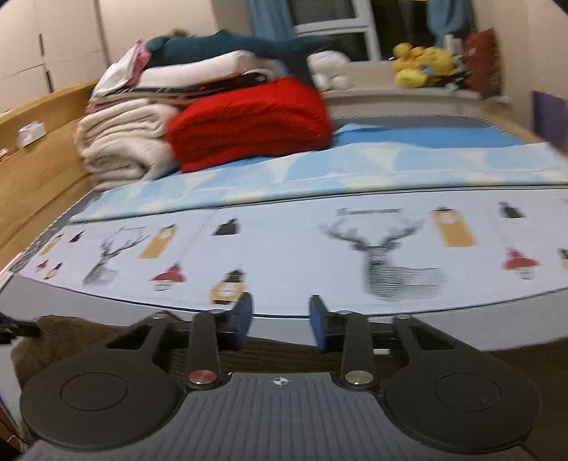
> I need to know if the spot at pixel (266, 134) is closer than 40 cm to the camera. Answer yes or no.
No.
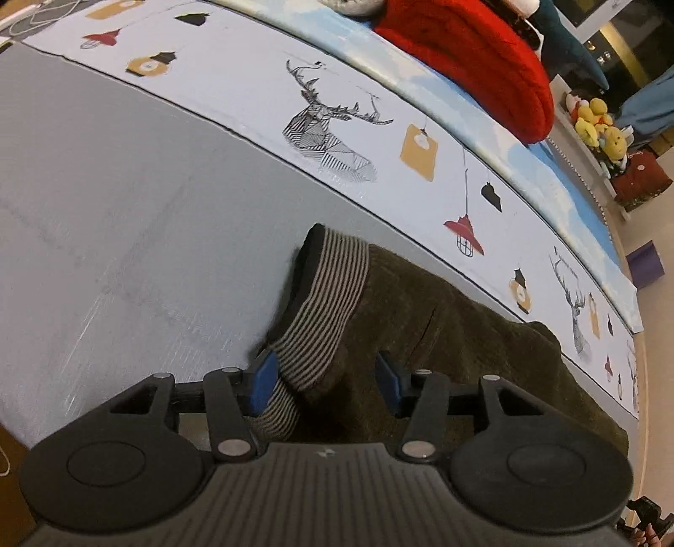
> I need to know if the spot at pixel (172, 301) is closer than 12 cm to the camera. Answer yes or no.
No.
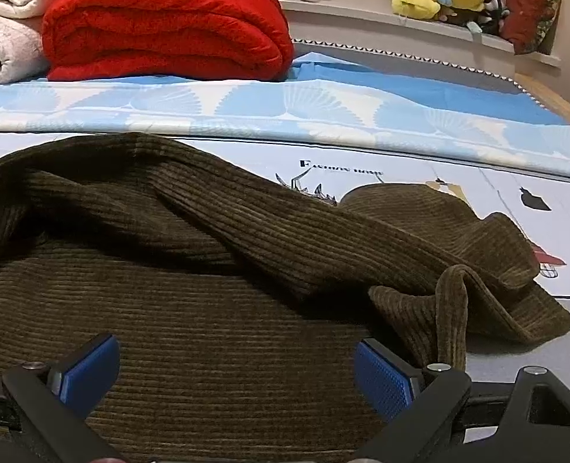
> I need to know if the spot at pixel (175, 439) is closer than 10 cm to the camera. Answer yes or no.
No.
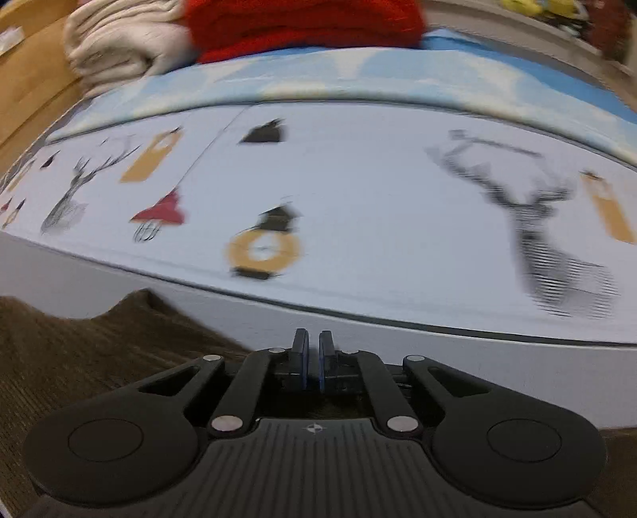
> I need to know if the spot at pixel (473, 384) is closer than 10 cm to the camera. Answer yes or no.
Yes.
